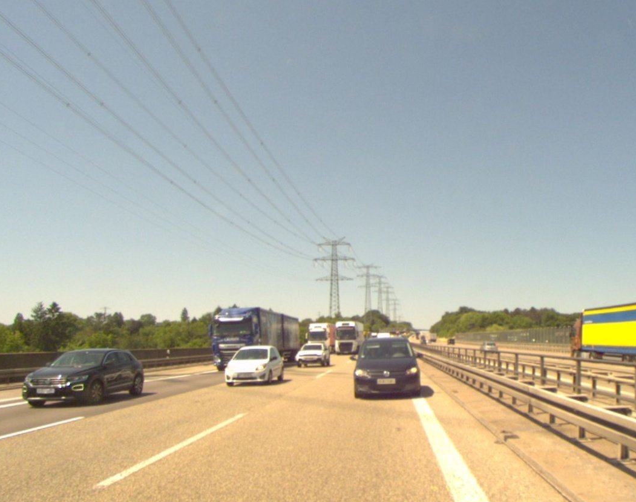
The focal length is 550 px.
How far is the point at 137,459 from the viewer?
321 inches

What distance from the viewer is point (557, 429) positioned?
298 inches

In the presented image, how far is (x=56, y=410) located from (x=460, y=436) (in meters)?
11.7

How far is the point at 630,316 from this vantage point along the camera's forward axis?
3239 centimetres

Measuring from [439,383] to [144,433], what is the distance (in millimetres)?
10318

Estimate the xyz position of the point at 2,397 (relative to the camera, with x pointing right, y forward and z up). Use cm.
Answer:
(-1110, 2062, -531)

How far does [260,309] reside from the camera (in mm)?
35931

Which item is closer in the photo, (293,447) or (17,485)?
(17,485)

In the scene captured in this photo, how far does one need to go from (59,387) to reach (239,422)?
6172 mm

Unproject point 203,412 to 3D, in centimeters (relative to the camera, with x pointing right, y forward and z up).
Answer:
(-279, 1363, -401)

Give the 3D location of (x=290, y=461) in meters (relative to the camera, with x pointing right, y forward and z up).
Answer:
(-0.37, 7.31, -2.89)

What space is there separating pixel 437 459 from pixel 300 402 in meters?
8.12

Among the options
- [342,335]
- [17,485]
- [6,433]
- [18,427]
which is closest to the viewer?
[17,485]

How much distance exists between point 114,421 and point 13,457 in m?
3.72

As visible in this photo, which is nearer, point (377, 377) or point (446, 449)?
point (446, 449)

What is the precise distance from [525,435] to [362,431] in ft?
9.49

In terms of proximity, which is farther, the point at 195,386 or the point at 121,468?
the point at 195,386

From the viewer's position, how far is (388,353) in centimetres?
1651

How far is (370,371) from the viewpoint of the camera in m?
13.7

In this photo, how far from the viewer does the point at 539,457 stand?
6.41 m

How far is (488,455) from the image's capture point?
23.1 ft

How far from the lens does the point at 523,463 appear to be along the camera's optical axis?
618 centimetres

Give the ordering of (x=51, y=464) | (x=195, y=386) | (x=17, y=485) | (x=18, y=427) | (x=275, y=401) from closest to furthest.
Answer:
1. (x=17, y=485)
2. (x=51, y=464)
3. (x=18, y=427)
4. (x=275, y=401)
5. (x=195, y=386)
